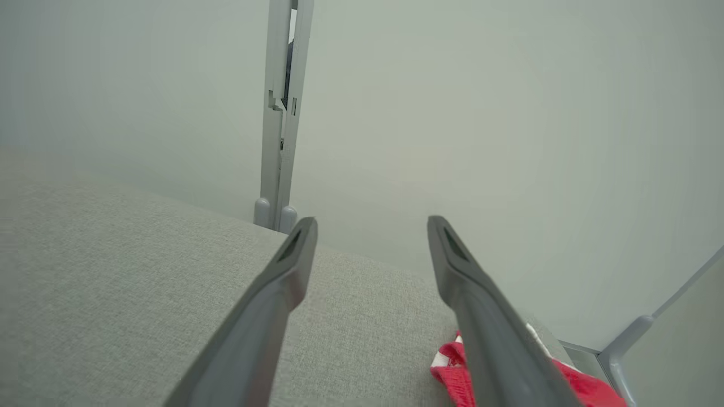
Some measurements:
From the lens, the garment at (452, 373) is about 22.2 cm away.
From the lens, point (228, 329) is about 6.4 cm away.
From the lens, point (142, 313) is about 24.7 cm away.
From the lens, point (339, 182) is about 65.0 cm away.
From the lens, point (247, 159) is about 66.9 cm away.
From the lens, point (614, 86) is about 47.1 cm away.
